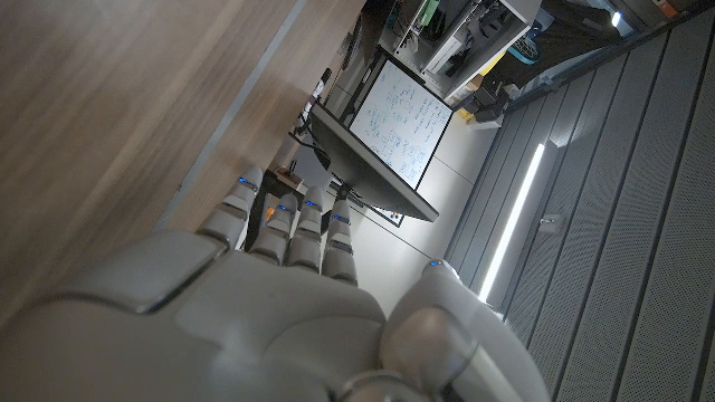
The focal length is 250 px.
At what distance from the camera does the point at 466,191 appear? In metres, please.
2.577 metres, roughly.
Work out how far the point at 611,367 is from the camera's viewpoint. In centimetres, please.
I'd say 105.4 centimetres.
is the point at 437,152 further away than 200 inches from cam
no
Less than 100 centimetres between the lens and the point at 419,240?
no
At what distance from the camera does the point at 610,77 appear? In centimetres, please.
Estimated at 178.8 centimetres.
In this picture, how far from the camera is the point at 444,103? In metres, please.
Roughly 2.360 metres from the viewpoint.
